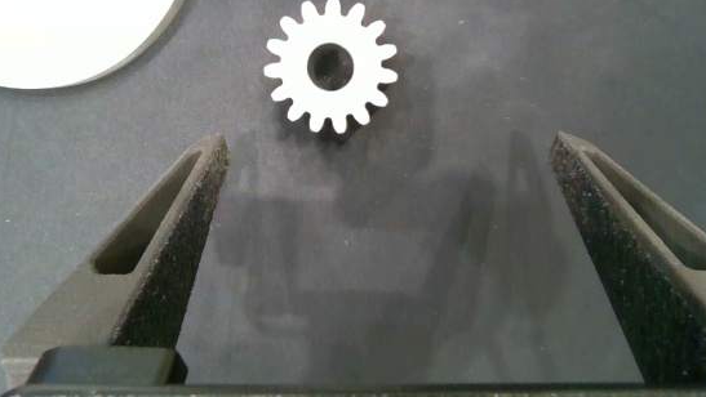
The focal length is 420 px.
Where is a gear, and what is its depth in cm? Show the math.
Pixel: (334, 29)
Edges: (269, 65), (381, 65)
Apparent size = 381 - 269 = 112 px
Physical size ≈ 3.6 cm
Depth = focal length · physical size / apparent size = 420 · 3.6 / 112 = 13.5 cm
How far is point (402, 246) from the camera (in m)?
0.168
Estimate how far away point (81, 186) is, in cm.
17.0
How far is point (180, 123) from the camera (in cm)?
16.4
